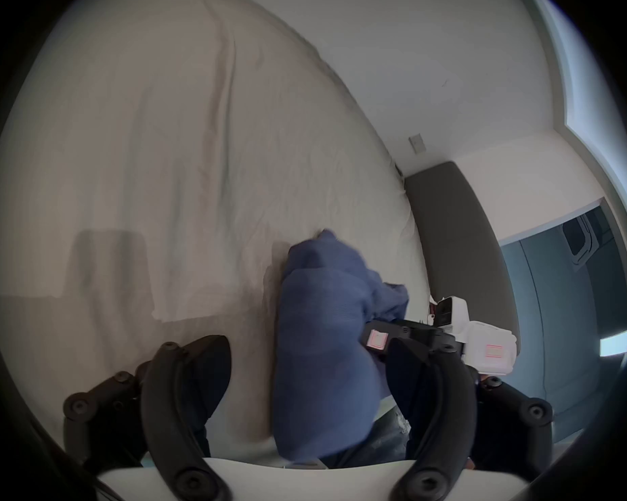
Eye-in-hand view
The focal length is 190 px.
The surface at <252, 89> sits 0.174 metres from the camera.
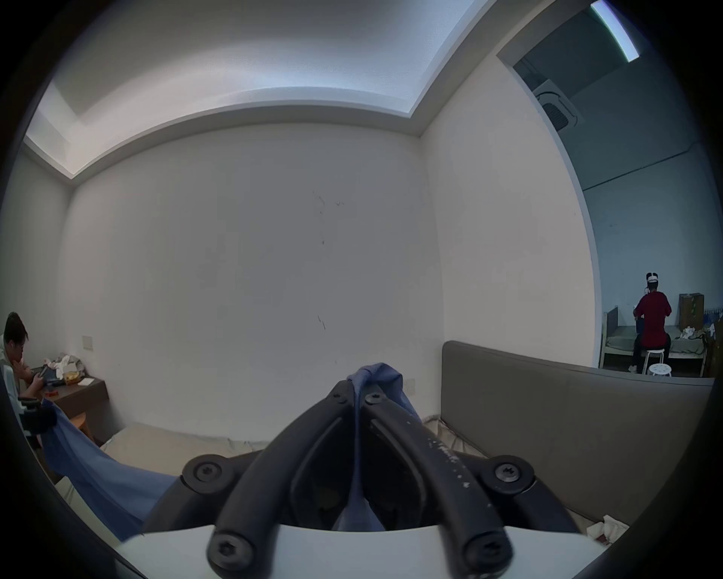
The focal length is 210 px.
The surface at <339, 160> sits 1.086 metres from the camera.
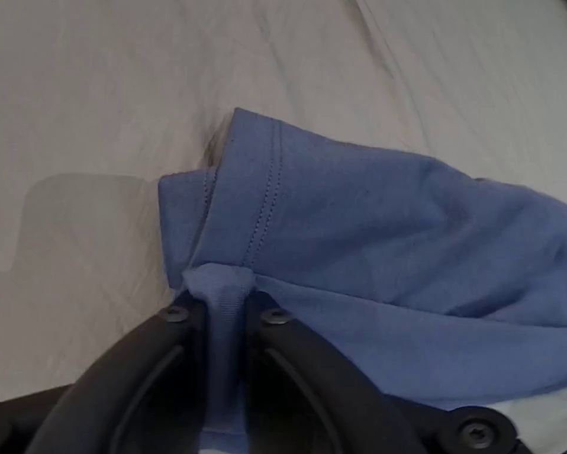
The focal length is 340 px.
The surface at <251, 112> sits 0.130 metres from the camera.
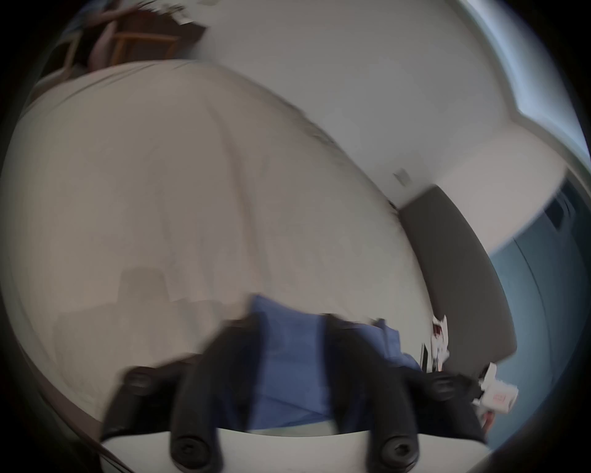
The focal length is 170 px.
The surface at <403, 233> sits 1.031 metres from the camera.
